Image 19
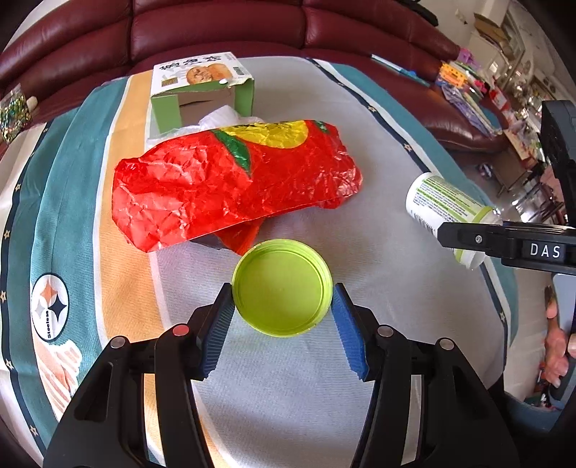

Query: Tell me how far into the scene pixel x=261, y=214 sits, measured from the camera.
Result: 12.9 centimeters
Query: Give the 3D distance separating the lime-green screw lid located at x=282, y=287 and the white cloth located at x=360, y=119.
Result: 26.6 centimeters
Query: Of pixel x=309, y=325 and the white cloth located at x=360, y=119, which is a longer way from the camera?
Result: the white cloth located at x=360, y=119
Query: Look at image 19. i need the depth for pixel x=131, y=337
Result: 10.8 centimeters
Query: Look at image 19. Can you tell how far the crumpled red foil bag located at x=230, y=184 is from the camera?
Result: 12.5 centimeters
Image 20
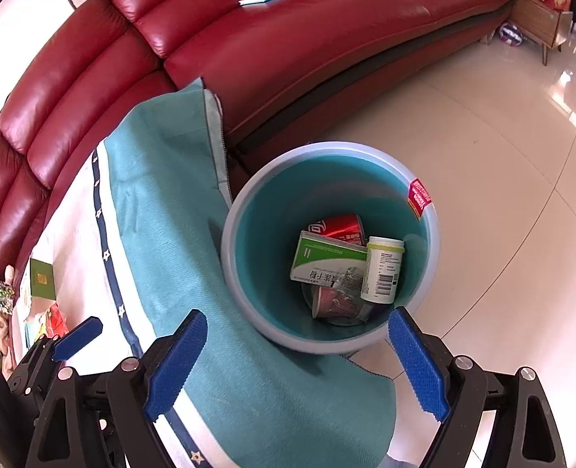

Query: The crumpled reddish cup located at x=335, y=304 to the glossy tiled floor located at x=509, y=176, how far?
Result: 73.9 centimeters
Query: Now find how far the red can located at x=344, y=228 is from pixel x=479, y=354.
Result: 52.5 centimeters
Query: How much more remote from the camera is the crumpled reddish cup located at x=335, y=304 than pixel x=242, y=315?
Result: 16.6 centimeters
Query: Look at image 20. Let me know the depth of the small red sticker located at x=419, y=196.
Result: 23.4 centimeters
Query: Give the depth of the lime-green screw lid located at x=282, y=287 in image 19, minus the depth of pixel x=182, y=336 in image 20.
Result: 3.9 centimeters
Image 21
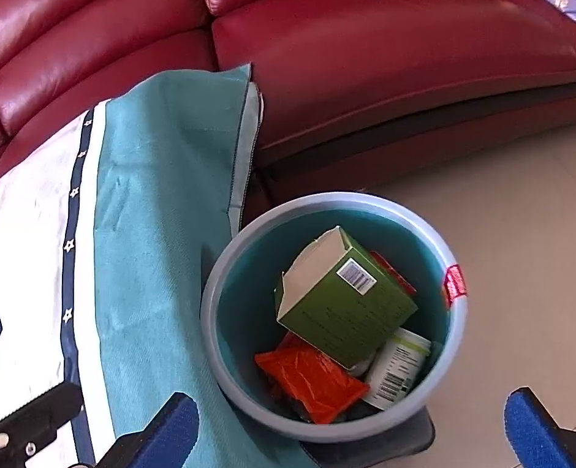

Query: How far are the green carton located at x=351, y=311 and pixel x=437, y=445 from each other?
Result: 43.6 centimeters
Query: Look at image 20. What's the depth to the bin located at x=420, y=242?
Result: 26.0 centimeters
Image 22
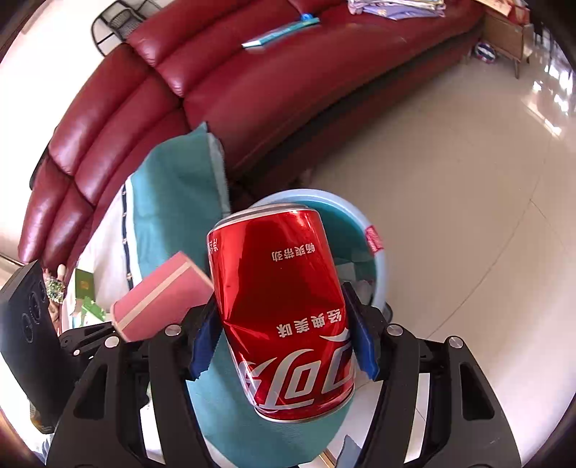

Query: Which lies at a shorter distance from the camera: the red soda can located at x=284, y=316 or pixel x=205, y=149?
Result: the red soda can located at x=284, y=316
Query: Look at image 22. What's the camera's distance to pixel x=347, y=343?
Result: 8.3 centimeters
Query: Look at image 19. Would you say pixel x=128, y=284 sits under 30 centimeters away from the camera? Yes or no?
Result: yes
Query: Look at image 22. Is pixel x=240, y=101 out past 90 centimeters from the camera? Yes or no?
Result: no
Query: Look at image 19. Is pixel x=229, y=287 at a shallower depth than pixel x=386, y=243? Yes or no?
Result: yes
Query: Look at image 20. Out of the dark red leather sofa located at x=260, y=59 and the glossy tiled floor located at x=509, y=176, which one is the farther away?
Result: the glossy tiled floor
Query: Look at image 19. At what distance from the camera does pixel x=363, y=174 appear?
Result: 21.2 centimeters
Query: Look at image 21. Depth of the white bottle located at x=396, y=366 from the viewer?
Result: 35.7 centimeters
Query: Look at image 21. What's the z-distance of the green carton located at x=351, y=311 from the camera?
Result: 33.0 centimeters
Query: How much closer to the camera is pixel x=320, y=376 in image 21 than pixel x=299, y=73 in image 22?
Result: 10.7 centimeters
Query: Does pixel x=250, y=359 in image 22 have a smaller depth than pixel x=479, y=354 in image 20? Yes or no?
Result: yes
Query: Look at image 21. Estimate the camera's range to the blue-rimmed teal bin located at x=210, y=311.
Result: 33.2 centimeters
